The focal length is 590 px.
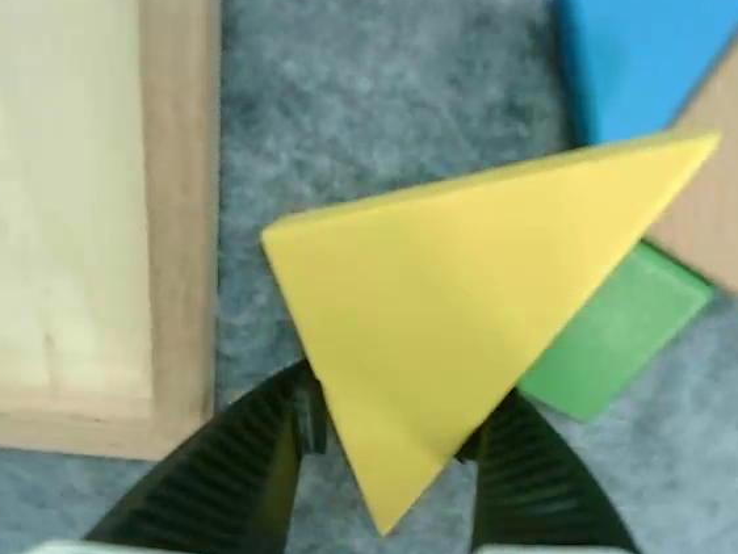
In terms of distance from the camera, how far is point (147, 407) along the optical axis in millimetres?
113

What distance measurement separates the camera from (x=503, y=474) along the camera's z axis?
90 millimetres

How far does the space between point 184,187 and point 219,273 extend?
2.0 centimetres

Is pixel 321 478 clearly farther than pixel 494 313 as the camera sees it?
Yes

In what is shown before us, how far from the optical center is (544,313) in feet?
0.294

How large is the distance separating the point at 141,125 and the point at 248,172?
1.8cm

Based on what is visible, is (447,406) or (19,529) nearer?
(447,406)

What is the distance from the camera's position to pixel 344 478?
0.127 metres

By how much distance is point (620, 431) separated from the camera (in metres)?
0.120

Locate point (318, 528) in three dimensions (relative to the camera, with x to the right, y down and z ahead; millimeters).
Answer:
(-11, 56, 133)

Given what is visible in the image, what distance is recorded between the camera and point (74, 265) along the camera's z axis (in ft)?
0.349

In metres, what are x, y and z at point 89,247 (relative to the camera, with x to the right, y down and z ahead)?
(-0.049, -0.005, 0.105)

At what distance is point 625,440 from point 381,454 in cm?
5.1

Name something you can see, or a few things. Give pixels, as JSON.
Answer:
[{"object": "yellow triangle", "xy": [462, 278]}]

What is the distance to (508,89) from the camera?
0.094 m

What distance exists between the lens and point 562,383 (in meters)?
0.105

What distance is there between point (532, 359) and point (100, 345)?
0.259 feet
